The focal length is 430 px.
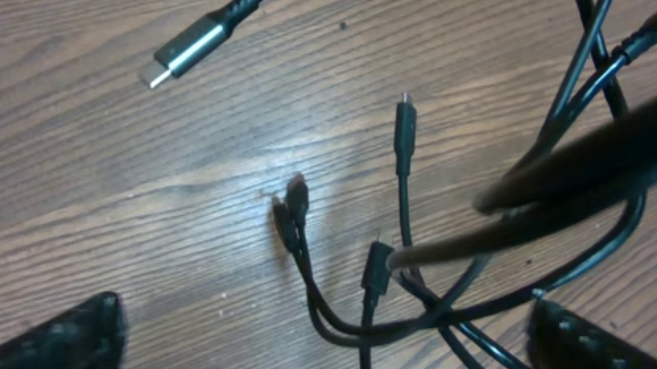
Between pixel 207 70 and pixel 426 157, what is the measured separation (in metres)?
0.171

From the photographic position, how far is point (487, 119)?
1.098ft

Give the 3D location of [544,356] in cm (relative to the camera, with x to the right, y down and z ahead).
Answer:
(4.5, 3.6, 9.0)

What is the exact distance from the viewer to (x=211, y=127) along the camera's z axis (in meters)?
0.295

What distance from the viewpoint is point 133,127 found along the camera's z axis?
0.936 feet

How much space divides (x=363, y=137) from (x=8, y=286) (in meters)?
0.241

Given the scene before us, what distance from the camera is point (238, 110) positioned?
0.985ft

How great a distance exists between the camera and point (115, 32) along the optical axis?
29.6cm

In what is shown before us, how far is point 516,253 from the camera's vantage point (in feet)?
1.035

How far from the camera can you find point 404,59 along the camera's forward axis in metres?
0.332

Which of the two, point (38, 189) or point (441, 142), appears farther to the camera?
point (441, 142)

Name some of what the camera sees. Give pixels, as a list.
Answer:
- silver-tipped plug (181, 56)
- crossing cables (418, 314)

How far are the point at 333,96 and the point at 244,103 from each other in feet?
0.211

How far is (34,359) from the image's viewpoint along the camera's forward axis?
0.069 meters

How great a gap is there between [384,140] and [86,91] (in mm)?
208

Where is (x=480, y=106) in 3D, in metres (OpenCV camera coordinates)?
(0.121, -0.062, 0.336)

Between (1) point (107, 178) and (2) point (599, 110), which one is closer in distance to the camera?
(1) point (107, 178)
